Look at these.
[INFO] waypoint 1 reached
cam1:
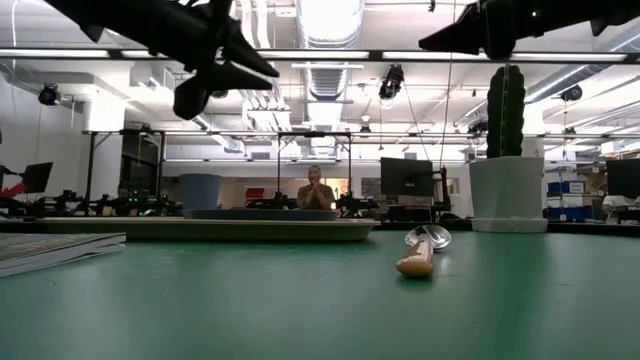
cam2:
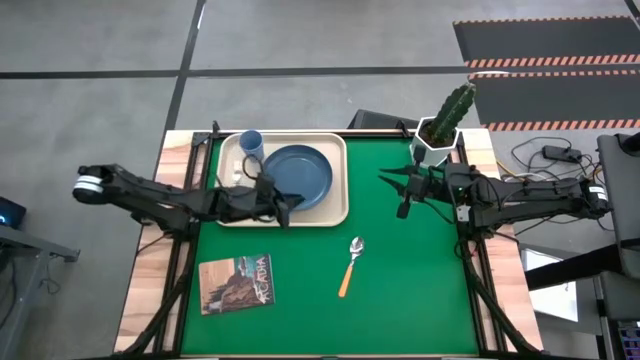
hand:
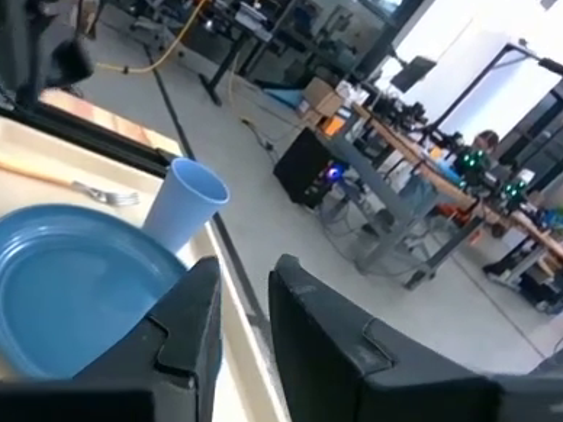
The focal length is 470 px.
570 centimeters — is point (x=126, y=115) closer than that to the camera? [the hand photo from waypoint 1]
yep
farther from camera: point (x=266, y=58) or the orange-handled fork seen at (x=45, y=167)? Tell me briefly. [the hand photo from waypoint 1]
Point (x=266, y=58) sits farther back.
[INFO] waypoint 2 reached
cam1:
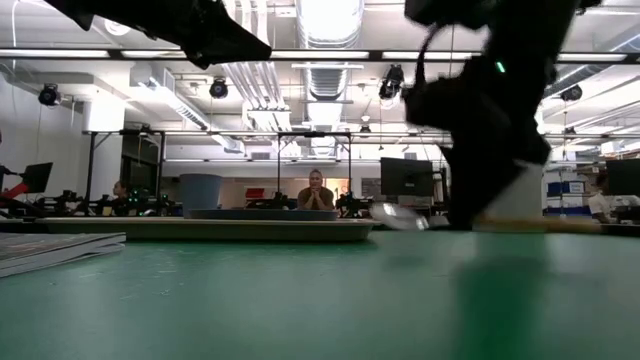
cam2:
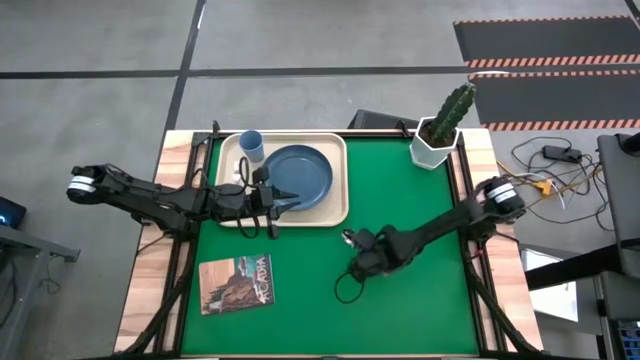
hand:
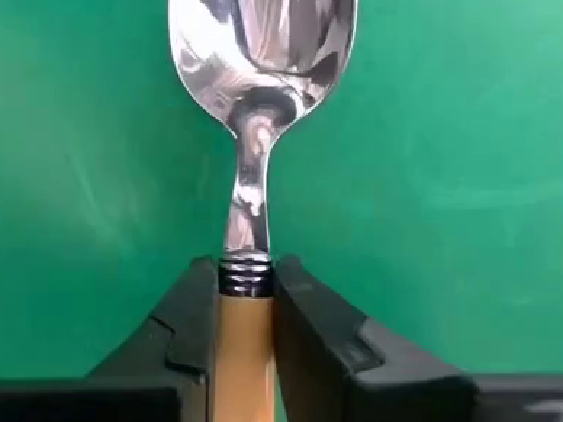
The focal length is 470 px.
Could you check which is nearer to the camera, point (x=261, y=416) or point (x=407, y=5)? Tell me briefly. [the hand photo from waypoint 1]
Point (x=261, y=416), I think.
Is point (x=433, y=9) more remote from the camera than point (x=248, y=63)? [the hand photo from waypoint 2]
yep
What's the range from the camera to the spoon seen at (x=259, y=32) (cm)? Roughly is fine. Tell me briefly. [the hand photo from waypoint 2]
Estimated at 10 centimeters.
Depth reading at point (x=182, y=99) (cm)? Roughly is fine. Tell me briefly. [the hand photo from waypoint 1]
379 centimeters or so.
